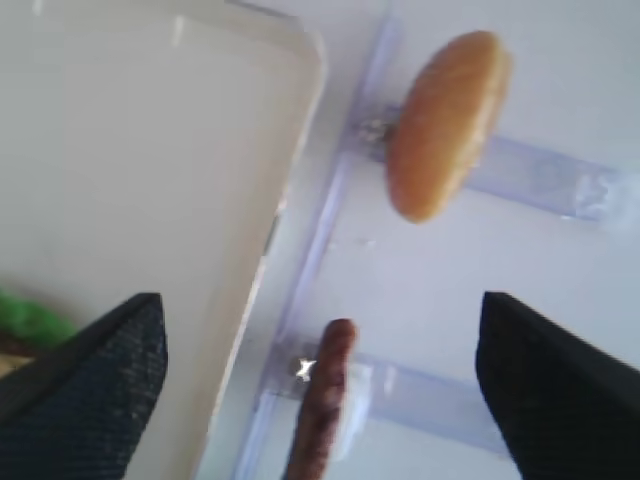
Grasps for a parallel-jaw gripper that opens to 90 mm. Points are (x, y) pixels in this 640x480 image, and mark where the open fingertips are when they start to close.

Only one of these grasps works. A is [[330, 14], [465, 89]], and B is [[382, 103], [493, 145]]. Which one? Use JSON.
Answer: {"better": "B", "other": "finger_hits_object"}

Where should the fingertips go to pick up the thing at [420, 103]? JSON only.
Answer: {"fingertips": [[380, 103], [493, 147]]}

